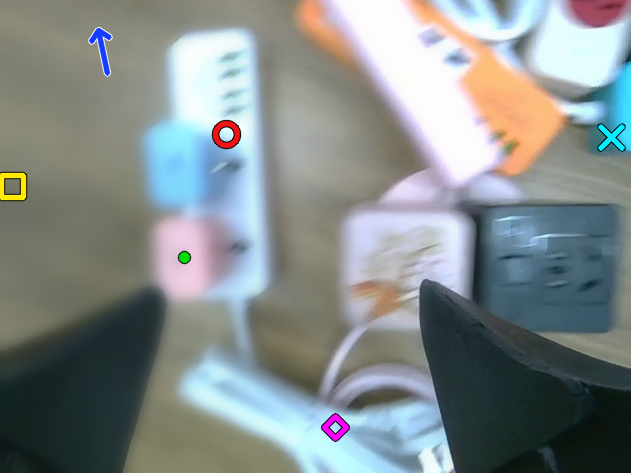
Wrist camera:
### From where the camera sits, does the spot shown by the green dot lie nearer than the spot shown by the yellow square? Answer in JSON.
{"value": true}

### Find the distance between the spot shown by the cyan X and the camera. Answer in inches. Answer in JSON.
{"value_in": 9.8}

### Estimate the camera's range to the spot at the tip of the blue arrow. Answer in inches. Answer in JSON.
{"value_in": 11.3}

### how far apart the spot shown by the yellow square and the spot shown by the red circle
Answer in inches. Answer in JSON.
{"value_in": 6.6}

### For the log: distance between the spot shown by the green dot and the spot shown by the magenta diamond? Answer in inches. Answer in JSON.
{"value_in": 5.2}

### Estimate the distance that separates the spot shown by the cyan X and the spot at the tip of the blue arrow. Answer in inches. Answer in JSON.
{"value_in": 12.8}

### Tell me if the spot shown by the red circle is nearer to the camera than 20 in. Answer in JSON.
{"value": true}

